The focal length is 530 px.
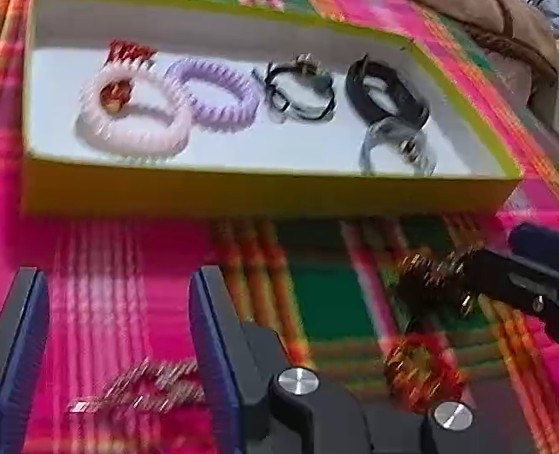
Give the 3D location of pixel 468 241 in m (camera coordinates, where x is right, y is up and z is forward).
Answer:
(0.112, -0.012, 0.296)

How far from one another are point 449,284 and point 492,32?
2.894ft

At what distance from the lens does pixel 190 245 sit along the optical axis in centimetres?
21.7

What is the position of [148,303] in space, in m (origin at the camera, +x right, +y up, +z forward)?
(-0.048, -0.029, 0.191)

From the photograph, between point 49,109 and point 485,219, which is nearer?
point 49,109

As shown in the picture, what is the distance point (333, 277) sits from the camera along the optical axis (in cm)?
23.8

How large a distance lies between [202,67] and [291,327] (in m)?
0.163

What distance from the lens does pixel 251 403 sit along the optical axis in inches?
3.20

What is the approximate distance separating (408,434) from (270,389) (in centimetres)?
2.5

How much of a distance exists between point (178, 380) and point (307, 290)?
7.5 centimetres

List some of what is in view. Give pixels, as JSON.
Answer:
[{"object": "silvery pink bracelet", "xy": [147, 388]}]

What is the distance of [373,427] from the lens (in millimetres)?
84

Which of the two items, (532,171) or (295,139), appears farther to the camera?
(532,171)

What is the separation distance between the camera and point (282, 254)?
0.234m

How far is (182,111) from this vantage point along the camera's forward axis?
0.254 metres

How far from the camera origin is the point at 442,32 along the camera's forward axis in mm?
521

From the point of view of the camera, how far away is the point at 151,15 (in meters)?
0.295

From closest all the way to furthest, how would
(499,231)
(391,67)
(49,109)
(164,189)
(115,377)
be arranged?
(115,377)
(164,189)
(49,109)
(499,231)
(391,67)
